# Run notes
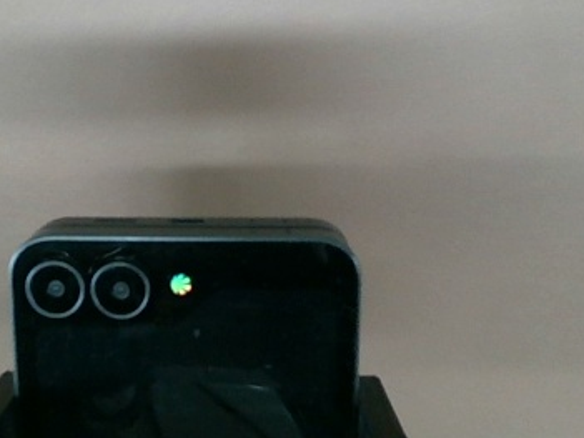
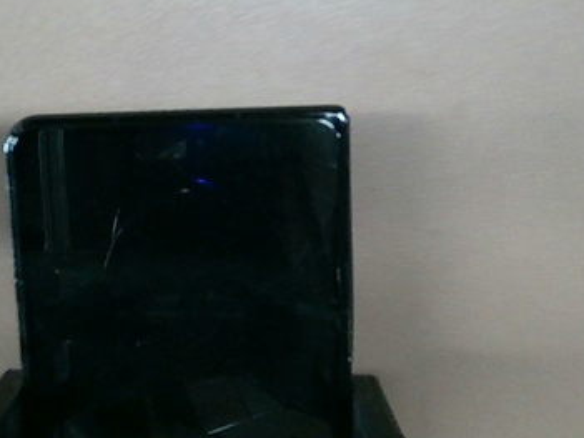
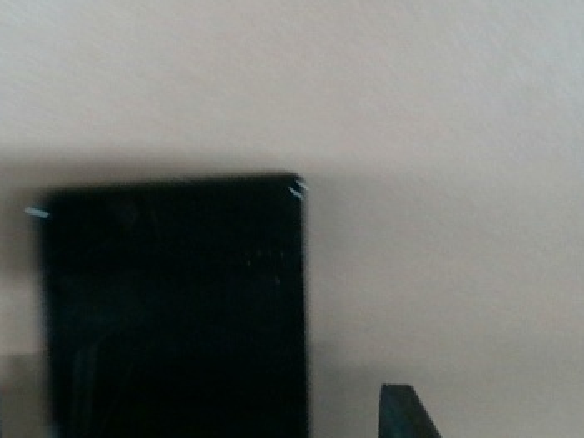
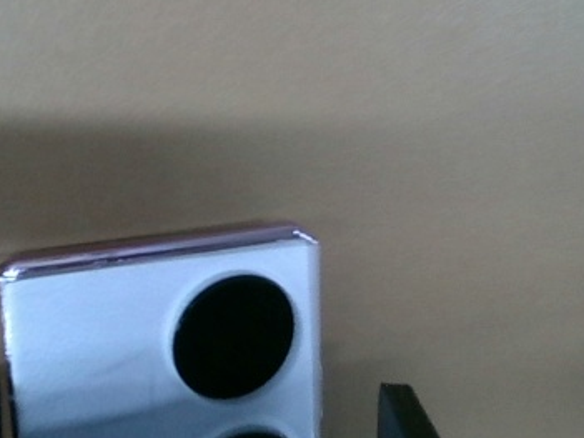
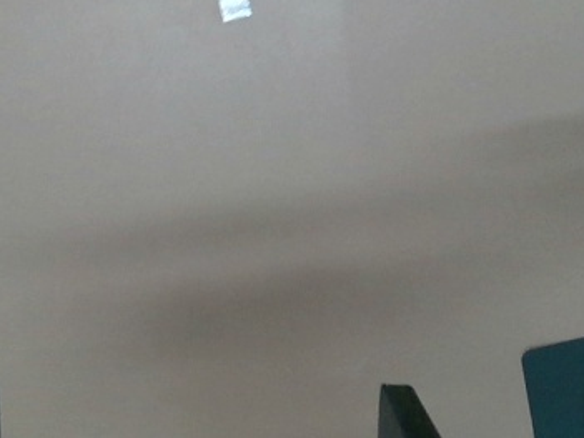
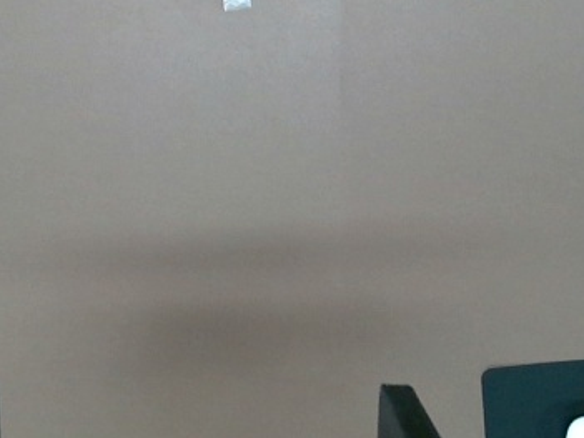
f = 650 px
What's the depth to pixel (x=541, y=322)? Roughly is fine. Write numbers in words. sixty-two centimetres
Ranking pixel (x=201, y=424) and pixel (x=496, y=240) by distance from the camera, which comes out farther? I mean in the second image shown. pixel (x=496, y=240)
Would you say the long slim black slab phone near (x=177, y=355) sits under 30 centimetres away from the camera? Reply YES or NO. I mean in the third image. YES
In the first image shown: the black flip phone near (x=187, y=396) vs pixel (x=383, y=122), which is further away pixel (x=383, y=122)
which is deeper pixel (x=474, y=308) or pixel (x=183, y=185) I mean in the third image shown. pixel (x=474, y=308)
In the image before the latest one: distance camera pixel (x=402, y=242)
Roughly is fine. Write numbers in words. sixty centimetres
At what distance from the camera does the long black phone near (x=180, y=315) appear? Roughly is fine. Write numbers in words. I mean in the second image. thirteen centimetres
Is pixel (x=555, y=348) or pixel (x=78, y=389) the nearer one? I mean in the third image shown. pixel (x=78, y=389)
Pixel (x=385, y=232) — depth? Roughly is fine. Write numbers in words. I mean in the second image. seventeen centimetres
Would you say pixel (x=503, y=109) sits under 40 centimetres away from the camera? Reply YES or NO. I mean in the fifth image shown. NO
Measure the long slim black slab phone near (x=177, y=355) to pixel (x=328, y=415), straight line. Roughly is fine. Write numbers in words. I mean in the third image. seven centimetres
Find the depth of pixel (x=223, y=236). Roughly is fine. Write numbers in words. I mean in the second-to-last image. fifty-eight centimetres
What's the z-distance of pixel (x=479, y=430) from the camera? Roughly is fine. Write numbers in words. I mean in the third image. twenty-three centimetres
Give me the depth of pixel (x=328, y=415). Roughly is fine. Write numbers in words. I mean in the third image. twenty-one centimetres
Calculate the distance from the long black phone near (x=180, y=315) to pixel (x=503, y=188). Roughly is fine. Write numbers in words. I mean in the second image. nine centimetres
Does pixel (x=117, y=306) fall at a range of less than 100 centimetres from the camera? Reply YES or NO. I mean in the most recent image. YES
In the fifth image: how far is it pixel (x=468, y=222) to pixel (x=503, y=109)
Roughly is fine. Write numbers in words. ten centimetres
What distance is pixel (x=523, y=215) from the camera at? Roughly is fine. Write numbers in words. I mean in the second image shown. seventeen centimetres
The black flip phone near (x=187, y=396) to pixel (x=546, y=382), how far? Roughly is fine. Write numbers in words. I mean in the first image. nineteen centimetres
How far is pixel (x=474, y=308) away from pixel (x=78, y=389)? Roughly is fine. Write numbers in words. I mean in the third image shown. thirteen centimetres
